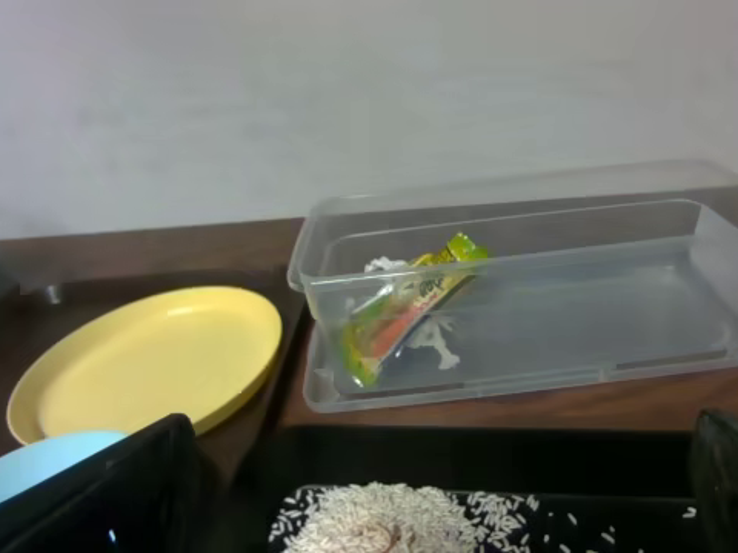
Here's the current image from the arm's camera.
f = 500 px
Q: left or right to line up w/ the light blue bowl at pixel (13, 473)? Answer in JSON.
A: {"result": "left"}
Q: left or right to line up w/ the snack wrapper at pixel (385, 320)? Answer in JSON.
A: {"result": "left"}
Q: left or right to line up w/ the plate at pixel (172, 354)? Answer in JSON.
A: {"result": "left"}
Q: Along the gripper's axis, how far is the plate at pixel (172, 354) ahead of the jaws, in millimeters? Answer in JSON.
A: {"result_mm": 263}
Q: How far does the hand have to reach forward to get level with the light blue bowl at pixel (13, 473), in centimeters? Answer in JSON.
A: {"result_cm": 11.6}
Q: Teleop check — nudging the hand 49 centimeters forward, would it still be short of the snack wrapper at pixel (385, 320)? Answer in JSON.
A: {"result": false}
